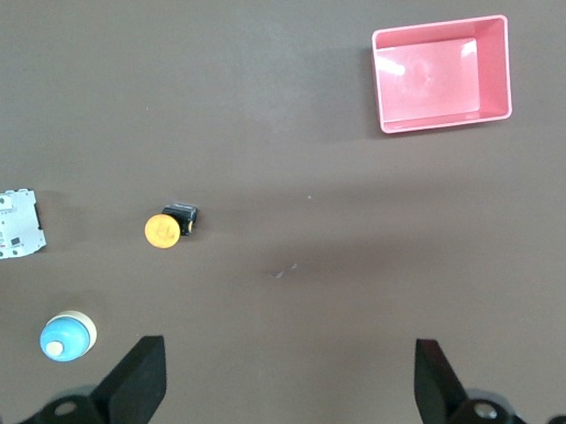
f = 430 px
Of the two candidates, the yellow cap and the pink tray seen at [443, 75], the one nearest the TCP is the yellow cap.
